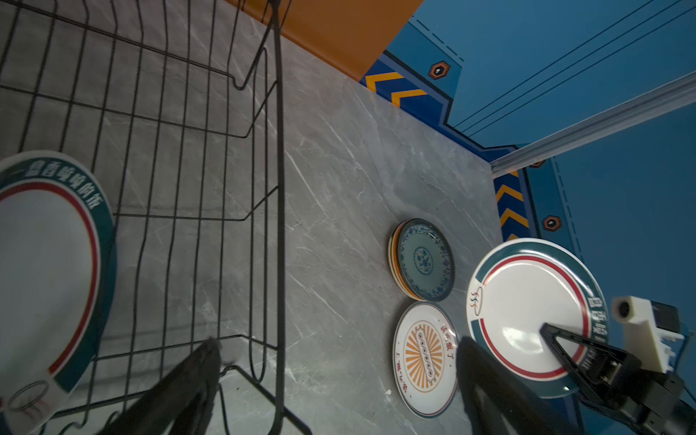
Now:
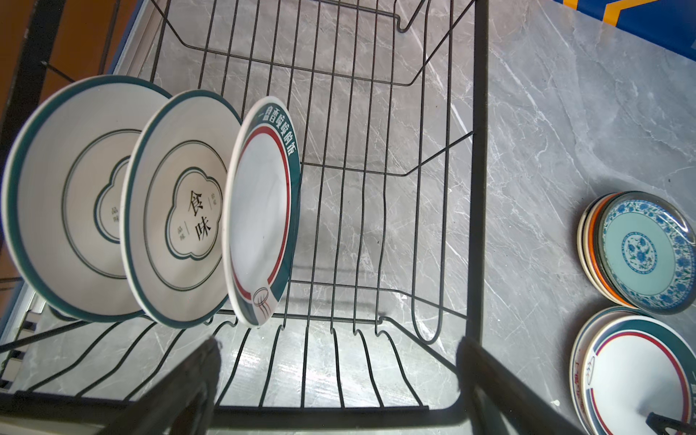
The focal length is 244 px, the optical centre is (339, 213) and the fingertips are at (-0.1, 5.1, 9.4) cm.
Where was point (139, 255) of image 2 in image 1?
out of view
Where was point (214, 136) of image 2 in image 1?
out of view
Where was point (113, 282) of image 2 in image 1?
out of view
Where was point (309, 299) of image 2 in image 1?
[127, 374]
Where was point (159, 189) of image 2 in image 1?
out of view
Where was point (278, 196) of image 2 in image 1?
[70, 259]
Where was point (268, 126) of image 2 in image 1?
[44, 181]
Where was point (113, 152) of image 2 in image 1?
out of view
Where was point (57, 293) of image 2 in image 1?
out of view
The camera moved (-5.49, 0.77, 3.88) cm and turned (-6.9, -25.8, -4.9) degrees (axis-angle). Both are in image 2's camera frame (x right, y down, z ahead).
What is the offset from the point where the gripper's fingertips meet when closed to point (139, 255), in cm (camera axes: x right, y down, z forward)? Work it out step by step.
Same point in image 1: out of view, so can't triangulate
Depth ≈ 14.5 cm
Right of the camera ≈ -11.9 cm
Down from the camera ≈ 2.3 cm
From the fingertips = (right, down, depth) - fingertips = (-11.9, 2.3, 14.5) - (-0.1, 5.1, 9.4) = (-11.8, -2.8, 5.1) cm
If I closed now, would that point be between the fingertips? no
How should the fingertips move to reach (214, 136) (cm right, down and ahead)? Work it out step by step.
Same point in image 1: out of view, so can't triangulate
Depth ≈ 21.9 cm
Right of the camera ≈ -11.2 cm
Down from the camera ≈ -6.5 cm
From the fingertips = (right, down, depth) - fingertips = (-11.2, -6.5, 21.9) - (-0.1, 5.1, 9.4) = (-11.1, -11.6, 12.5) cm
If I closed now, would that point be between the fingertips? no
